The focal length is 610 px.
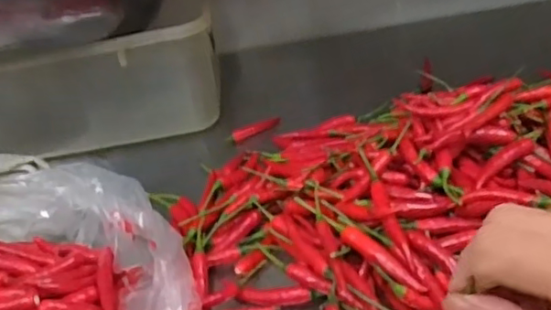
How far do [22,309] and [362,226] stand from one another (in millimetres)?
225

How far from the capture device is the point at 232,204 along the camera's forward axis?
498 millimetres

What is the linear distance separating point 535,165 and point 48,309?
353 mm

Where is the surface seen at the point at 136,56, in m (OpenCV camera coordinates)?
(-0.137, -0.098, 0.594)

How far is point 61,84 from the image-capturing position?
644mm

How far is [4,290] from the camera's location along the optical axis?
1.265ft

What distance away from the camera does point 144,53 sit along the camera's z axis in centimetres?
59.5

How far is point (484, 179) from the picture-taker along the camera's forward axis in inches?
17.07

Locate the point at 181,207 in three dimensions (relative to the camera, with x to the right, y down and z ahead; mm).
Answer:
(-82, 45, 529)

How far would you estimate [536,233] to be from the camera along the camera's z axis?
24.1 cm

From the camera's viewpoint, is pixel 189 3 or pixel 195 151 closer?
pixel 195 151

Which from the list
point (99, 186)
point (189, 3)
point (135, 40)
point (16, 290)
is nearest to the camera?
point (16, 290)

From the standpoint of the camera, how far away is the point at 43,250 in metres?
0.444

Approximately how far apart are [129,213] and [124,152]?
0.729 ft

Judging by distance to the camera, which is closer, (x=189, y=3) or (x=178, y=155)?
(x=178, y=155)

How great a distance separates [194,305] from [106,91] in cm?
35.2

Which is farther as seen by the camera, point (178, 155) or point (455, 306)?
point (178, 155)

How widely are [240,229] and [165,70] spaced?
8.42 inches

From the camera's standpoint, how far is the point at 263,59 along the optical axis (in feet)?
2.771

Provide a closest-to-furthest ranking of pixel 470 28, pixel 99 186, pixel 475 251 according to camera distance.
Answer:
pixel 475 251
pixel 99 186
pixel 470 28

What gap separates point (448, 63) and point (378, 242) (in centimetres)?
55.5

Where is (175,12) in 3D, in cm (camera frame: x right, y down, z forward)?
(-12.5, -17.8, 74.9)

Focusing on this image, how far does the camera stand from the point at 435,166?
0.460 m
